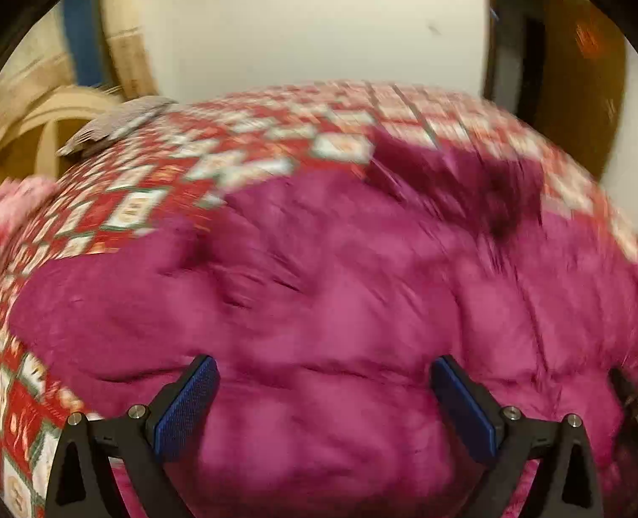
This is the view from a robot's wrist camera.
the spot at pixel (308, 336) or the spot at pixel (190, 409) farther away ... spot at pixel (308, 336)
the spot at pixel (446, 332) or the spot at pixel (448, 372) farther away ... spot at pixel (446, 332)
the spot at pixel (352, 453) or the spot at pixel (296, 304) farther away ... spot at pixel (296, 304)
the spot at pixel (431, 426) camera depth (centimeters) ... 8.1
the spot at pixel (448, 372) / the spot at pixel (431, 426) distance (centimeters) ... 2.4
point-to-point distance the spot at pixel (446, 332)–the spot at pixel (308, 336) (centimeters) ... 6.6
